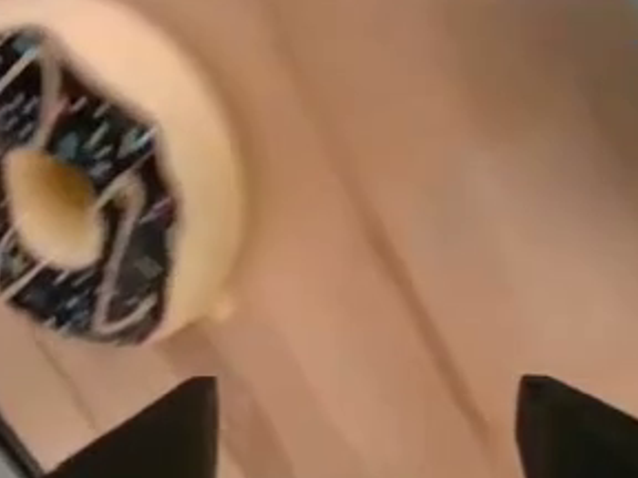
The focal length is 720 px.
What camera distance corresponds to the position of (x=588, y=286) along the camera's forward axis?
13.8 centimetres

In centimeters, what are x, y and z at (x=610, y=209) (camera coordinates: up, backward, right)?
(0.5, -12.9, 5.2)

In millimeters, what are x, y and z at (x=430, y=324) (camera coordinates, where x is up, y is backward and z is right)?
(-19, -158, 25)

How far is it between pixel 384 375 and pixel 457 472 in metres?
0.031

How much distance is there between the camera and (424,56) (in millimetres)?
134

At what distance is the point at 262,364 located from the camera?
18.6cm

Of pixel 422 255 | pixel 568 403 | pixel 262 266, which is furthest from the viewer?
pixel 262 266

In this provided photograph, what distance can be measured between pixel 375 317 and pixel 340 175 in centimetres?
3.4

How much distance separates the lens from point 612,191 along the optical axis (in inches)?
5.05

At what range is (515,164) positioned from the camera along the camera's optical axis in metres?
0.134

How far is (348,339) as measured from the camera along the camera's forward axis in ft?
0.558

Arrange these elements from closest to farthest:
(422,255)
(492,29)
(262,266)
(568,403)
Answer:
(568,403), (492,29), (422,255), (262,266)

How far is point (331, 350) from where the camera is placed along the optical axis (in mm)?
174

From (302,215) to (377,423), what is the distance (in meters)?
0.057

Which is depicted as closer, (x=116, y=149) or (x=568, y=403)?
(x=568, y=403)

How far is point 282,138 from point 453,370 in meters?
0.064

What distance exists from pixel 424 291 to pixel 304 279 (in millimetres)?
29

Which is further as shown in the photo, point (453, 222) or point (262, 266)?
point (262, 266)

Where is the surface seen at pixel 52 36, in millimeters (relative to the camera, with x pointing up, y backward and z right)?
(38, -139, -51)

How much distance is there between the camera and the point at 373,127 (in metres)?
0.144

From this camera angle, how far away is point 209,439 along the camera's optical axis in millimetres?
93

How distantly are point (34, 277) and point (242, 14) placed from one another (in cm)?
7.4

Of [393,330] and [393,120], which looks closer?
[393,120]
